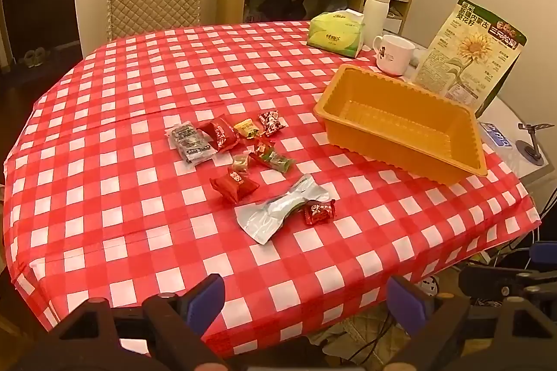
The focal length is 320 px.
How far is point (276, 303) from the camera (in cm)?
33.0
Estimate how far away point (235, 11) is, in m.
1.218
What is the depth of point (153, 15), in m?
1.138
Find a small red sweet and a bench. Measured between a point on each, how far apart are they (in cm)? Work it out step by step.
Small red sweet: at (320, 212), depth ≈ 40.0 cm
Bench: at (142, 70), depth ≈ 59.9 cm
Gap in the image plane ≈ 48.2 cm
Depth gap = 59.9 - 40.0 = 19.9 cm
Straight-line distance = √(gap in the image plane² + depth gap²) = √(48.2² + 19.9²) = 52.1 cm
